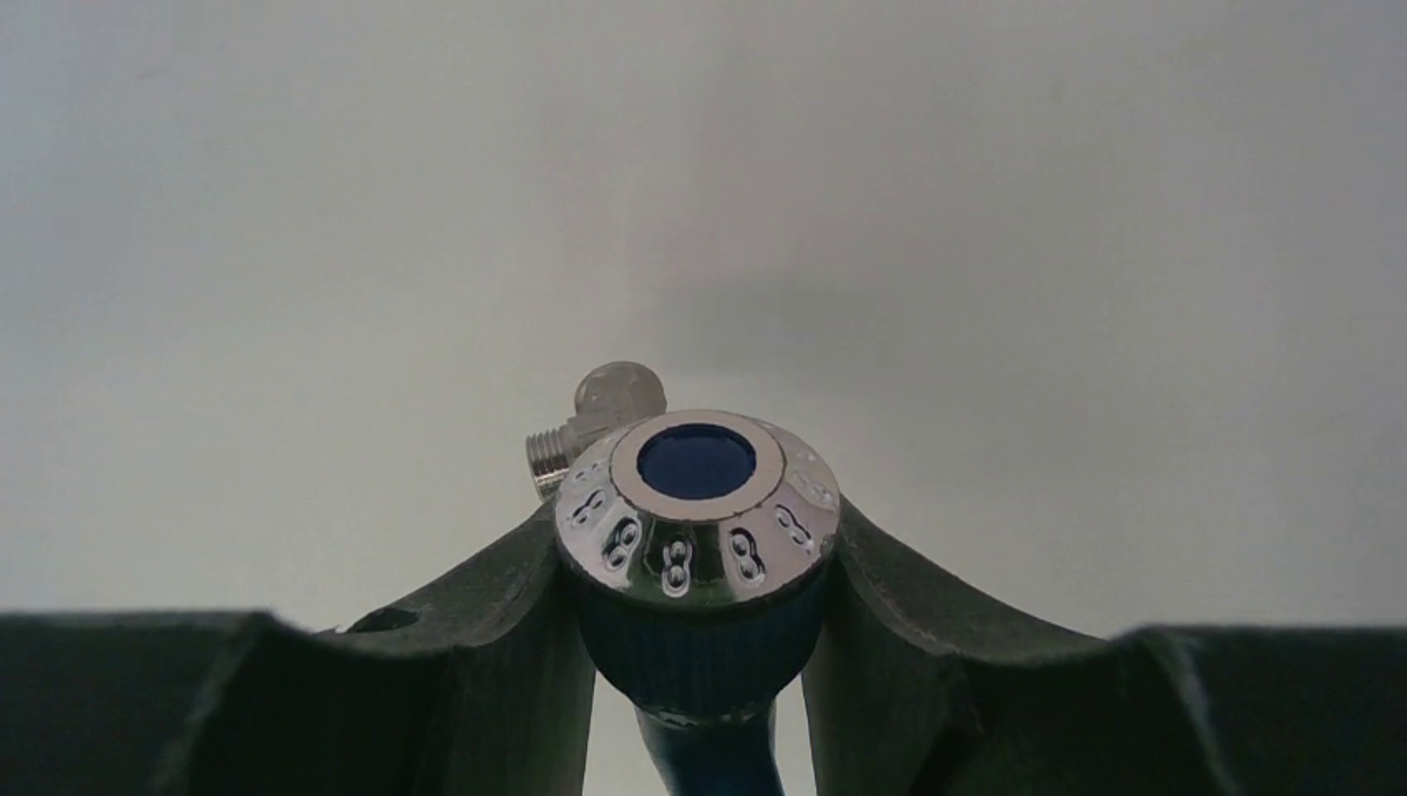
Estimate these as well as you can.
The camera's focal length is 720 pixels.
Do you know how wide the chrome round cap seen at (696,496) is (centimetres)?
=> 4.2cm
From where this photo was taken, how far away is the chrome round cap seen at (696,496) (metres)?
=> 0.099m
